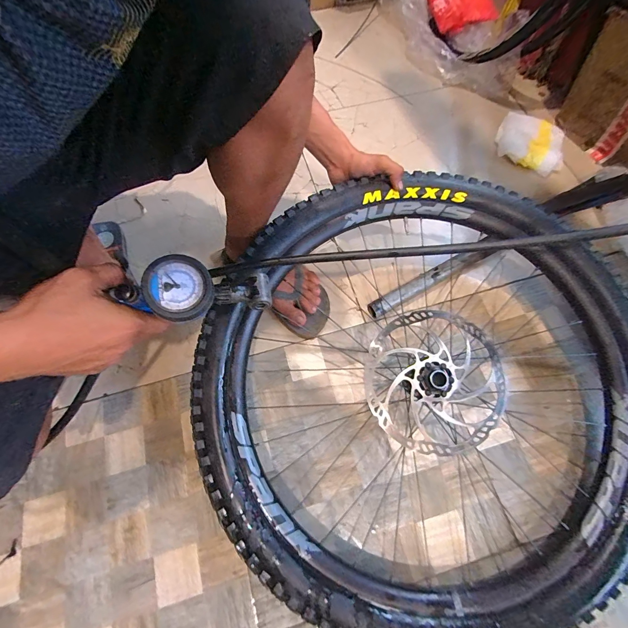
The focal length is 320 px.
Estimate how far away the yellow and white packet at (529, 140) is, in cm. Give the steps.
Edges: (496, 132), (563, 160)
Real size ≈ 17.3 cm
Size in pixels = √((563 - 496)² + (160 - 132)²) = 73 px
Depth = focal length · real size / size in pixels = 320 · 17.3 / 73 = 75.8 cm
